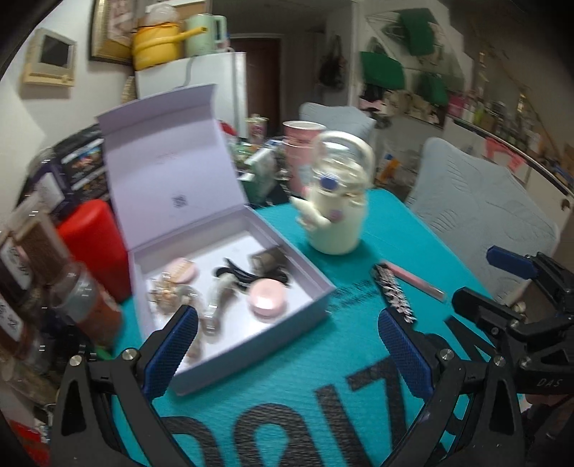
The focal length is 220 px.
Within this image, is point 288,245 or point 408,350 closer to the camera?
point 408,350

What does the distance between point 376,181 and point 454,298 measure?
216.3 cm

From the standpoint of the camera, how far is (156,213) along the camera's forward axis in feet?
1.006

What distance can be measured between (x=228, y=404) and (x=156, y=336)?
176 millimetres

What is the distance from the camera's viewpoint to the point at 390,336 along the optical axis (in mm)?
92

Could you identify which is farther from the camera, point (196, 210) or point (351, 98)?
point (351, 98)

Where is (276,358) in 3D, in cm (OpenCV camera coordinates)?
(-1.2, 13.6, 23.5)

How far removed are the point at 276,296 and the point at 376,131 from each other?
2.164 meters

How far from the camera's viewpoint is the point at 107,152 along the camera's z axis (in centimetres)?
26.1

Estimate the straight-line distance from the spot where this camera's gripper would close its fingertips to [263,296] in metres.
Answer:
0.153

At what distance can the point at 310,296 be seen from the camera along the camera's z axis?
0.298 m

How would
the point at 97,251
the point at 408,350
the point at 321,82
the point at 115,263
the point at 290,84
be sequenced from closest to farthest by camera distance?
the point at 408,350 < the point at 97,251 < the point at 115,263 < the point at 321,82 < the point at 290,84

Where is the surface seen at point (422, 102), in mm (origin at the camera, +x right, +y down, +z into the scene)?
(1454, -1499, 1648)

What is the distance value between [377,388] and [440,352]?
0.626ft

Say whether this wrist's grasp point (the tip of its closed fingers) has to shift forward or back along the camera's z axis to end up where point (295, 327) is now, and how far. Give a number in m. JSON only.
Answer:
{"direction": "forward", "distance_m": 0.115}

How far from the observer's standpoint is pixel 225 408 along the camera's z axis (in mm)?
183

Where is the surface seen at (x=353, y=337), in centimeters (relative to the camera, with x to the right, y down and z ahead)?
(8.7, 12.0, 25.4)

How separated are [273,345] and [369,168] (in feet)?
0.840

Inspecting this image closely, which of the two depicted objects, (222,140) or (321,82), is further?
(321,82)

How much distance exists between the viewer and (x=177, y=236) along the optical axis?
1.072ft

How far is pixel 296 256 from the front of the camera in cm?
29.6

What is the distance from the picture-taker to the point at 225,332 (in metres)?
0.257

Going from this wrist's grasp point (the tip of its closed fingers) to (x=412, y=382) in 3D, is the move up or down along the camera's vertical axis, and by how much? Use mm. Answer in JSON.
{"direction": "down", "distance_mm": 21}

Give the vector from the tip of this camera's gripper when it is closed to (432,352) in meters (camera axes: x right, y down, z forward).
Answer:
(0.058, 0.008, -0.066)

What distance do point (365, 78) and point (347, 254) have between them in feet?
5.984

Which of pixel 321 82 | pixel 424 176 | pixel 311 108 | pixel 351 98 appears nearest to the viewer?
pixel 424 176

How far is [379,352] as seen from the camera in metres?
0.235
